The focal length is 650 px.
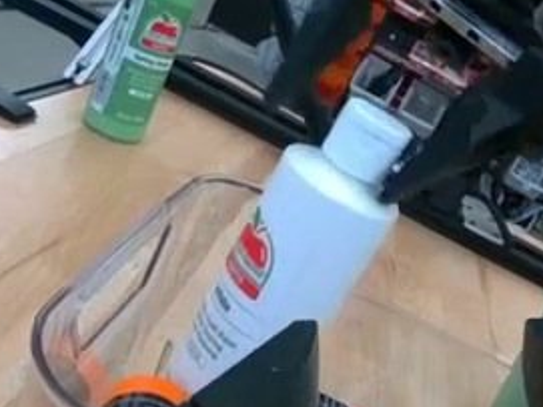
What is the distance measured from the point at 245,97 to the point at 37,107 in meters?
0.247

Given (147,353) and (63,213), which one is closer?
(147,353)

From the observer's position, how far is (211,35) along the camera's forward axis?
3.557 m

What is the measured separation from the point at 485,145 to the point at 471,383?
0.809 ft

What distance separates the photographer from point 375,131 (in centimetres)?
24.8

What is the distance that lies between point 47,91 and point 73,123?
53 mm

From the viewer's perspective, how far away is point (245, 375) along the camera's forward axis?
0.082m

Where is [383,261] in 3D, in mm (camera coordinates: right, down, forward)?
(97, 50, 553)

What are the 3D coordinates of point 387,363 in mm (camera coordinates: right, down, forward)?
(76, 104, 413)

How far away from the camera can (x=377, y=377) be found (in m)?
0.394

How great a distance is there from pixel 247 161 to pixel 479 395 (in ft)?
1.002

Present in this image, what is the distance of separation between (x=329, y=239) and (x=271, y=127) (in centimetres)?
44.8

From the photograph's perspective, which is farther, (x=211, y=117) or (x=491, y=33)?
(x=211, y=117)

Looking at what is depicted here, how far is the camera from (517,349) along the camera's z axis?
511 millimetres

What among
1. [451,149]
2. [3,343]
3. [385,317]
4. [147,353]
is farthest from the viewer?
[385,317]

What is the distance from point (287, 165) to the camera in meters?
0.256

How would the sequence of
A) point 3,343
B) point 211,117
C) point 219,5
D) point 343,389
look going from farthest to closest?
point 219,5 > point 211,117 > point 343,389 > point 3,343

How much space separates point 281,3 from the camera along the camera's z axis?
2.128 feet

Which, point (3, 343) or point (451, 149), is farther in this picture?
point (3, 343)

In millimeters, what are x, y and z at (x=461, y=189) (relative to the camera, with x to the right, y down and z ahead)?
(212, -16, 704)

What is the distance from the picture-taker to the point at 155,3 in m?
0.491

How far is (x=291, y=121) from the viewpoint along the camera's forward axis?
711mm

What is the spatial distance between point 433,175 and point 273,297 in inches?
3.12
